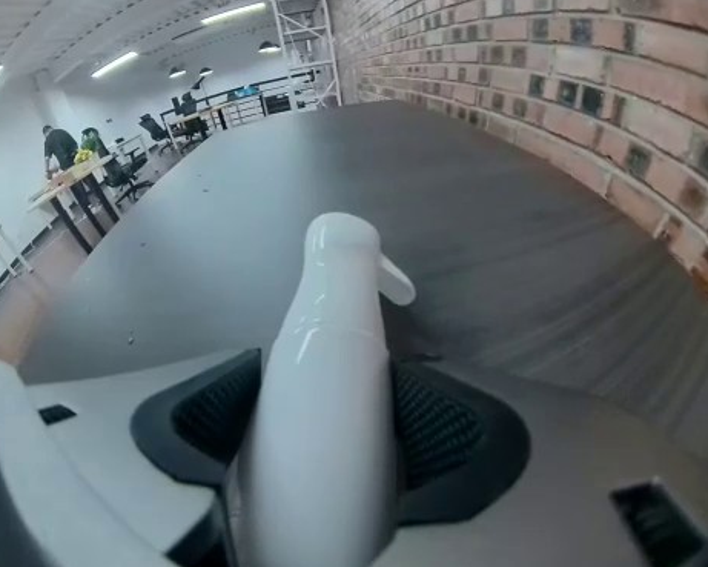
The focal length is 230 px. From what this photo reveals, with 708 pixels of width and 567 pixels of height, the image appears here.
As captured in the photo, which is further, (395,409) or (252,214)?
(252,214)

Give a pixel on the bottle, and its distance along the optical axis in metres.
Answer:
[321, 418], 0.075 metres

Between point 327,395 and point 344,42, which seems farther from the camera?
point 344,42

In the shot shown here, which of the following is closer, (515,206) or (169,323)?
(169,323)

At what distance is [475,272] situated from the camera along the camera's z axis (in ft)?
0.62

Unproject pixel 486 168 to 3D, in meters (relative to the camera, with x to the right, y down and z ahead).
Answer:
(0.214, -0.171, 0.312)

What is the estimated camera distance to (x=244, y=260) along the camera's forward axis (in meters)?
0.21

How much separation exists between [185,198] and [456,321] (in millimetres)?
434

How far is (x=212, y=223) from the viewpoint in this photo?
261 millimetres

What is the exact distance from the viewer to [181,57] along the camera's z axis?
8.622 feet

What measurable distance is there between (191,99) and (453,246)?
5.39 m

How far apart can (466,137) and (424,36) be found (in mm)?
607

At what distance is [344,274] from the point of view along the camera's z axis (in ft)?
0.37

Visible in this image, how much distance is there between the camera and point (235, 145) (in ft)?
1.71

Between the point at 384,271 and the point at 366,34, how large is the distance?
1.82 meters

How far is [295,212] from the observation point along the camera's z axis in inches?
10.35

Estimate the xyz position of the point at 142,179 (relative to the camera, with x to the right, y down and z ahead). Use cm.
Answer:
(-376.3, -169.5, 278.6)

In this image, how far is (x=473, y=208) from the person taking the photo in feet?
0.81
